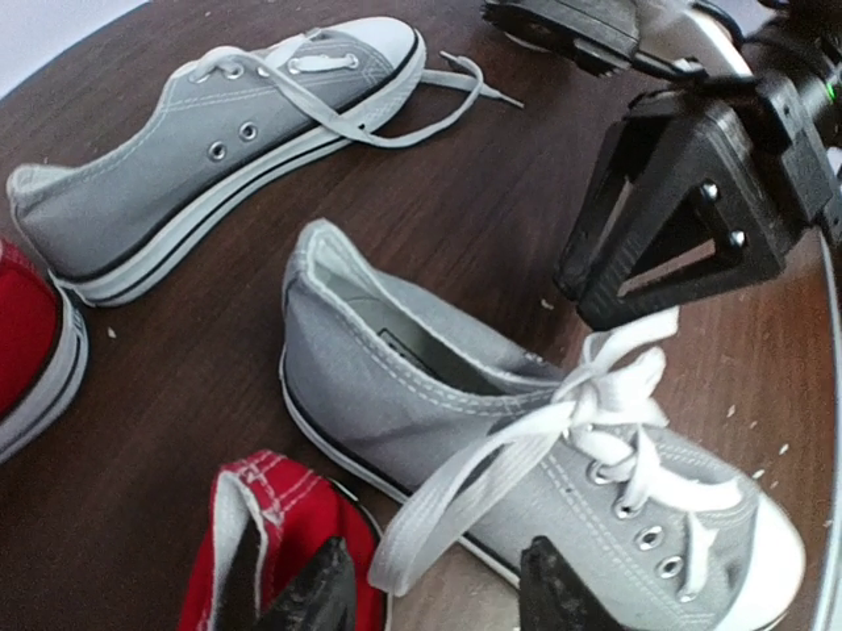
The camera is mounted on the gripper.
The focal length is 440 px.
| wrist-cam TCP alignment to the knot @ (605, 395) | right: 0.044 meters, up: 0.025 meters |
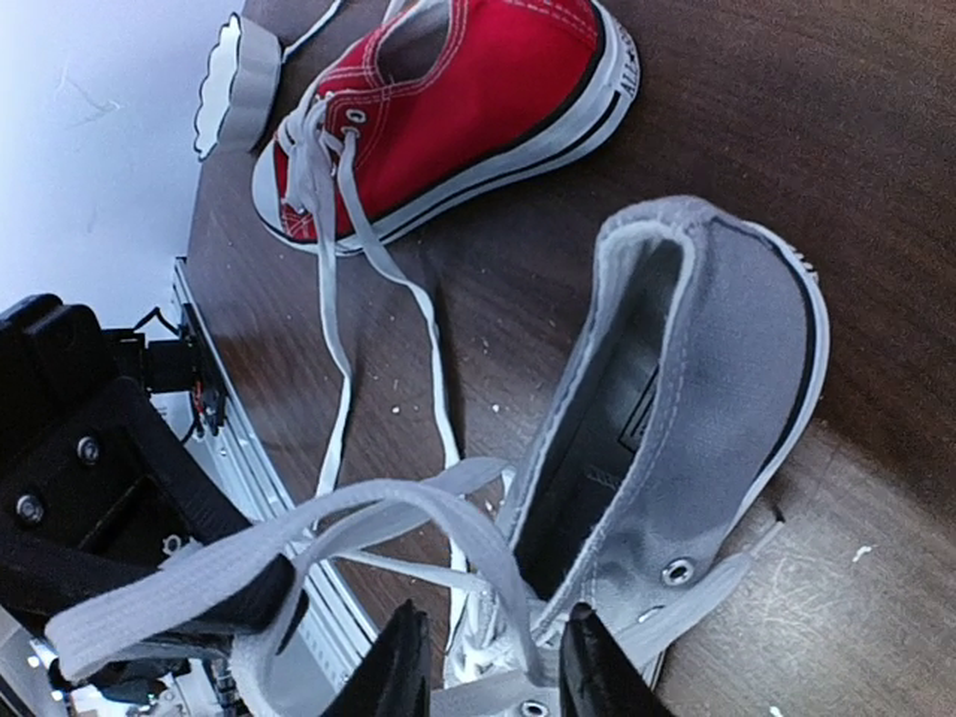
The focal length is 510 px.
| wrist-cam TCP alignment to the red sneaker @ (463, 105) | left: 0.009 meters, up: 0.101 meters |
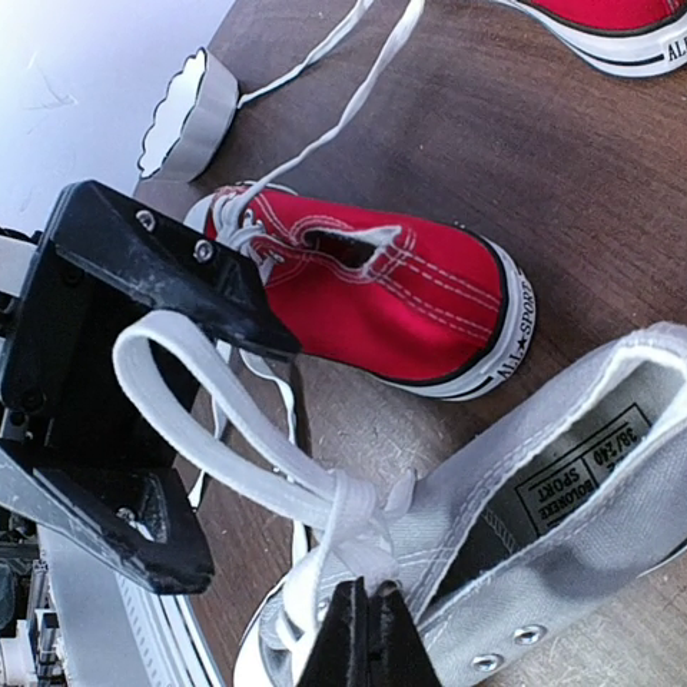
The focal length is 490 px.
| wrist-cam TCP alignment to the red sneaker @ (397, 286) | right: 0.008 meters, up: 0.048 meters |
